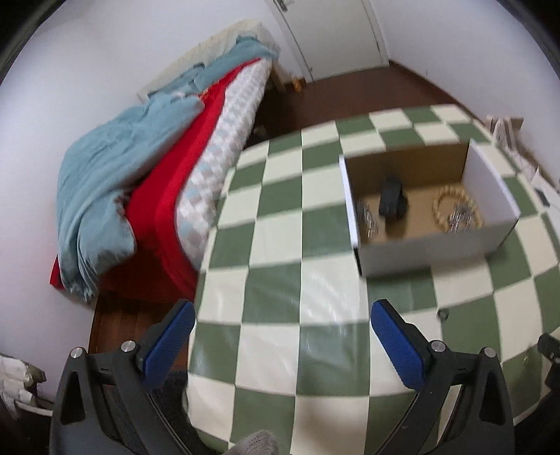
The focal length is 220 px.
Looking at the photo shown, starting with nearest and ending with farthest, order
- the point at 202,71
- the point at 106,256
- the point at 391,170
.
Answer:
the point at 391,170 → the point at 106,256 → the point at 202,71

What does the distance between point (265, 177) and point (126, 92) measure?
266.8cm

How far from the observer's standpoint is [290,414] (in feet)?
0.549

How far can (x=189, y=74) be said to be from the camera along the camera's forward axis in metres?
1.533

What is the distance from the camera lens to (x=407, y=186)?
245mm

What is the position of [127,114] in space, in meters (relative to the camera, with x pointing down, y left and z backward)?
(-0.747, 0.939, -0.890)

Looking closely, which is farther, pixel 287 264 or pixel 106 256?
pixel 106 256

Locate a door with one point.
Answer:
[332, 35]

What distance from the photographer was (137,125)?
0.657 meters

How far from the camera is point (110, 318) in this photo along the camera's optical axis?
110.3 centimetres

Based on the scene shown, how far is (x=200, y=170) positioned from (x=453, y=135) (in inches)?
21.58

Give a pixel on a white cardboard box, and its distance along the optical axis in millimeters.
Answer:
[419,246], 158 millimeters

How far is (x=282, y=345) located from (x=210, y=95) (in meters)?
1.169

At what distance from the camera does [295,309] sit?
23.3 centimetres

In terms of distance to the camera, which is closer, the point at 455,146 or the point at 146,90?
the point at 455,146

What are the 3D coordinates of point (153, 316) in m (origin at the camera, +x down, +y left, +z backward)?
(0.415, 0.683, -0.939)

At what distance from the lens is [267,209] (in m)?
0.337

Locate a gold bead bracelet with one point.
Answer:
[451, 206]

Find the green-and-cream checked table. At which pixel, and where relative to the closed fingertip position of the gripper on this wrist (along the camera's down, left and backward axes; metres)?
(280, 245), offset (-0.025, 0.002, -0.159)

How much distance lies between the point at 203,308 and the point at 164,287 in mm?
358

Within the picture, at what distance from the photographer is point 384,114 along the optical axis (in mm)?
357
